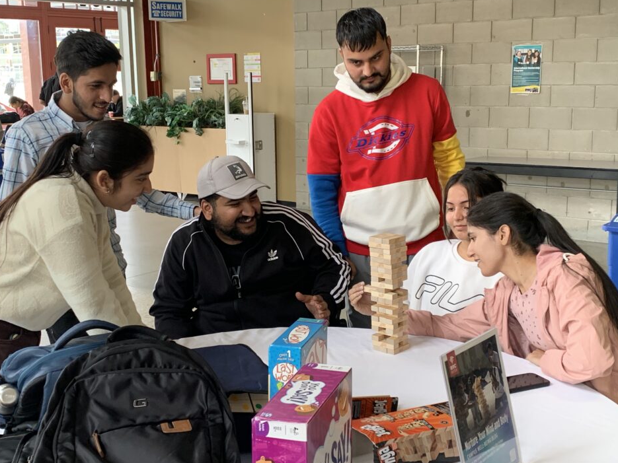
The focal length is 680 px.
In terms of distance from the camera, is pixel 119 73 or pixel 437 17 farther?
pixel 119 73

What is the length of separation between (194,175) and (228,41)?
5.74ft

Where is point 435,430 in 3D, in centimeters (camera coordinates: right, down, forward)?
(24, 37, 126)

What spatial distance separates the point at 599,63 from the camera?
18.6ft

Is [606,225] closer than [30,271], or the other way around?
[30,271]

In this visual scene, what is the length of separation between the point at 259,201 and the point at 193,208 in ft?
0.96

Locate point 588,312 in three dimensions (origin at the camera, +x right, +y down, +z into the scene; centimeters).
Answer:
(66, 19, 162)

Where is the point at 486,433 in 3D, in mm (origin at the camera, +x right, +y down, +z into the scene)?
(311, 354, 1192)

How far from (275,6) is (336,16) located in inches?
40.7

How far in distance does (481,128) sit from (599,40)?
49.0 inches

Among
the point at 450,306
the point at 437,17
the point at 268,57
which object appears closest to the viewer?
the point at 450,306

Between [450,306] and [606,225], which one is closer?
[450,306]

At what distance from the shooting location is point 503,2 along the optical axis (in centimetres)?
606

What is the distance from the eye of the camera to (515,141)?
20.5 feet

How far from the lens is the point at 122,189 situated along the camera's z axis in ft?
5.92

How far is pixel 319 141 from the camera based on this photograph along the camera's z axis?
2615 mm

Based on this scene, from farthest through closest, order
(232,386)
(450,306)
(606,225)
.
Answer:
(606,225), (450,306), (232,386)

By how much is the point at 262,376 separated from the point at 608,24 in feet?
17.5

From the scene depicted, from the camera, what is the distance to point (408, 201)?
2567mm

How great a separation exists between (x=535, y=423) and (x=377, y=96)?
1447 millimetres

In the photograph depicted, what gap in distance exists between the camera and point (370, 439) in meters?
1.21

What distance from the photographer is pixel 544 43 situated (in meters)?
5.91

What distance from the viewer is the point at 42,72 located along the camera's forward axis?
9.74m
